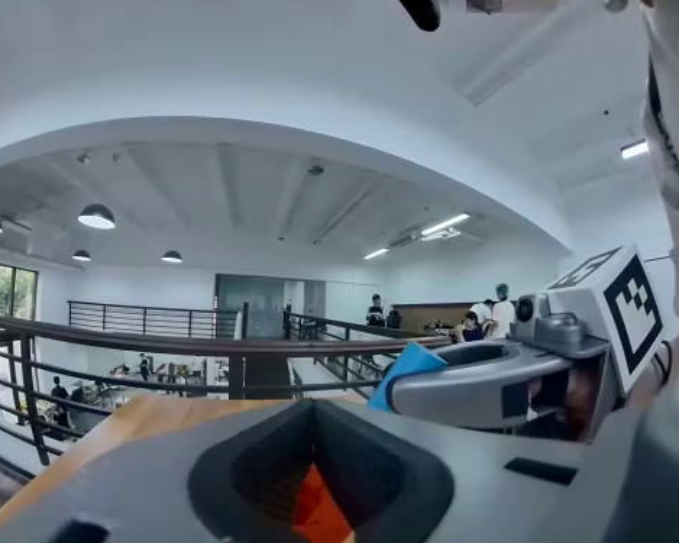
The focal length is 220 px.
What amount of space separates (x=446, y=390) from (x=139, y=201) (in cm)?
628.0

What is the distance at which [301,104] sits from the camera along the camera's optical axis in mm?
1195

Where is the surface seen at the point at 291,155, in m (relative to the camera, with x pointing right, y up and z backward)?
(-0.759, 1.969, -3.453)

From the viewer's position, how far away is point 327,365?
150.18 inches

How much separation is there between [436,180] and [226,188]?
164.63 inches

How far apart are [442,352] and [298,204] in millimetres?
5261

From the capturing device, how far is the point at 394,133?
4.723 feet

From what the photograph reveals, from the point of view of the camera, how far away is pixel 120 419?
0.413 metres

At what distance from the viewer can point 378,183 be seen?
4057mm

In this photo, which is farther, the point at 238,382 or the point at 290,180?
the point at 290,180

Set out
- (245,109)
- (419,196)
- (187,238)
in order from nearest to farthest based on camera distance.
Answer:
(245,109)
(419,196)
(187,238)

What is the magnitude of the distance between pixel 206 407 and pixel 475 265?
591.8 cm

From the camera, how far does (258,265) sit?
6.252m

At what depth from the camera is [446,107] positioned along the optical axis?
184.9 centimetres

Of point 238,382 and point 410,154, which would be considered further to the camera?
point 410,154

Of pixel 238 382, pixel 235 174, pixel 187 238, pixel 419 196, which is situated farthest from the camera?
pixel 187 238

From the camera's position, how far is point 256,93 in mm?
1097

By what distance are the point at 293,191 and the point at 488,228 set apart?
4578 mm

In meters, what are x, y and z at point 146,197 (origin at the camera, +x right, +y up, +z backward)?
(-4.299, 1.817, -3.812)

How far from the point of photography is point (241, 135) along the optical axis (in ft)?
3.700

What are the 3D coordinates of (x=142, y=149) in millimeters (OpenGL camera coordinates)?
(-3145, 2131, -2565)

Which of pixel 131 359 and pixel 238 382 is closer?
pixel 238 382

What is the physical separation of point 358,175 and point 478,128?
228.9 cm
